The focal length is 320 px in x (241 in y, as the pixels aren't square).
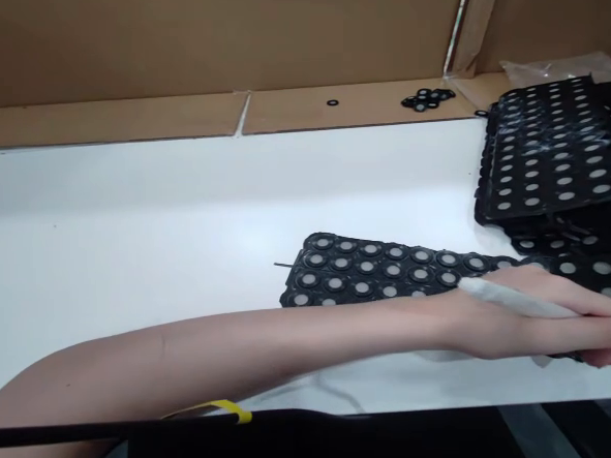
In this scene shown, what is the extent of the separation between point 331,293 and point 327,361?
8.1 cm

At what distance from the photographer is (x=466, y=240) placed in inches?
11.48

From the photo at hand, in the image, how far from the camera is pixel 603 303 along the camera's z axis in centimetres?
18.1

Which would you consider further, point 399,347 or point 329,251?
point 329,251

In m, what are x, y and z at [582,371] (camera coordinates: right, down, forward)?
(0.180, 0.121, 0.217)

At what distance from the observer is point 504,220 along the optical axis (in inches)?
11.05

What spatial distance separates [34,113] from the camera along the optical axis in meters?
0.508

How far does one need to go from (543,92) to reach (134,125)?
574 mm

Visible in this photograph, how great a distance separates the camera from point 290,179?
358mm

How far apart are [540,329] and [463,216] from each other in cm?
16.4

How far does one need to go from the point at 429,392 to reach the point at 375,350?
0.065m

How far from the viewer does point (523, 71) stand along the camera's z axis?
0.459 m

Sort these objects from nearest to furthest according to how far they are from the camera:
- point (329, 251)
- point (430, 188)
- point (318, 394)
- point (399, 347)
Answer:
point (399, 347) → point (318, 394) → point (329, 251) → point (430, 188)

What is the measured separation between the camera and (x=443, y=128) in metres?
0.395

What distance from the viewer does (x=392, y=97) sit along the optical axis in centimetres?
47.0

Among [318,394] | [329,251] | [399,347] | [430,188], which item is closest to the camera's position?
[399,347]

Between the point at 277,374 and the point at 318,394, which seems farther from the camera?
the point at 318,394

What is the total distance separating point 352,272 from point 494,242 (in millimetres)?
135

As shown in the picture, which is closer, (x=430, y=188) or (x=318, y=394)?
(x=318, y=394)

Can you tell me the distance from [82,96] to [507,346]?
68.2 cm

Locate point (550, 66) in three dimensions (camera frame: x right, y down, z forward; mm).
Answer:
(391, -341, 439)

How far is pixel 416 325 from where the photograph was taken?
0.630 ft

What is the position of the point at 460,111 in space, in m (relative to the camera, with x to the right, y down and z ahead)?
(0.226, -0.225, 0.426)
